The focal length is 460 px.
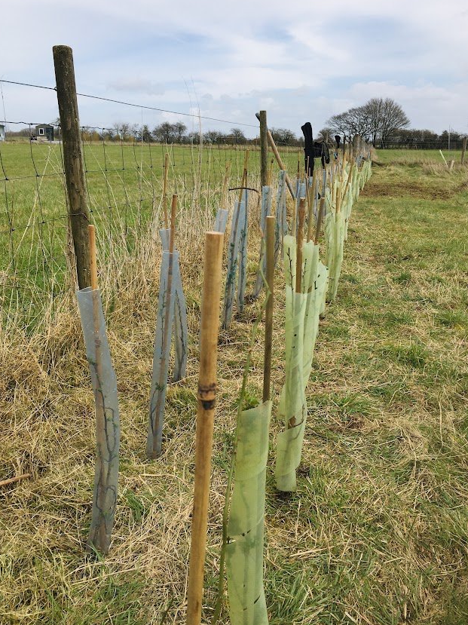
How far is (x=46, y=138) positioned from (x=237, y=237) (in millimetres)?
1558

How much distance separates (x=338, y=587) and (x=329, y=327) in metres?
2.39

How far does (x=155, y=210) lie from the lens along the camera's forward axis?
4.30 m

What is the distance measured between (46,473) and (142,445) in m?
0.46

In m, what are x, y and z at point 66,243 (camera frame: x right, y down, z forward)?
(-0.99, -0.41, 2.71)

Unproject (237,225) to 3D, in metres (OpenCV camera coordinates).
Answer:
(0.02, -0.69, 3.63)

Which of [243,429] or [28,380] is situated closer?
[243,429]

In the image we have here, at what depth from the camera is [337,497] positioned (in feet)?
6.53

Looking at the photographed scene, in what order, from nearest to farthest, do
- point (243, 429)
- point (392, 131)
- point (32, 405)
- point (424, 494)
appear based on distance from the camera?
1. point (243, 429)
2. point (424, 494)
3. point (32, 405)
4. point (392, 131)

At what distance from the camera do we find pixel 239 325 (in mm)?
3863

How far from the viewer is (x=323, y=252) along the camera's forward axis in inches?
188

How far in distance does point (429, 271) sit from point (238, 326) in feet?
8.93

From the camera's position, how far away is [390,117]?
42.8 meters

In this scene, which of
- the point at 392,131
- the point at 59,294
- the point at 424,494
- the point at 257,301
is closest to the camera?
the point at 424,494

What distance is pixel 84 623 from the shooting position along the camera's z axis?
142 centimetres

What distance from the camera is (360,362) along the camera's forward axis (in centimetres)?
322

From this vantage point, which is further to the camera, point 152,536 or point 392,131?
point 392,131

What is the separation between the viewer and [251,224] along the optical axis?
6954 mm

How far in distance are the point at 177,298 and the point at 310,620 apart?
5.69 feet

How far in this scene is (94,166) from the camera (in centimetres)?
1577

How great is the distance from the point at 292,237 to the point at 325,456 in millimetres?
1102

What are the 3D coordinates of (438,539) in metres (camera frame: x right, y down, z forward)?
(0.78, 0.86, 1.79)

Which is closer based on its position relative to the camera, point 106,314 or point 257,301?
point 106,314
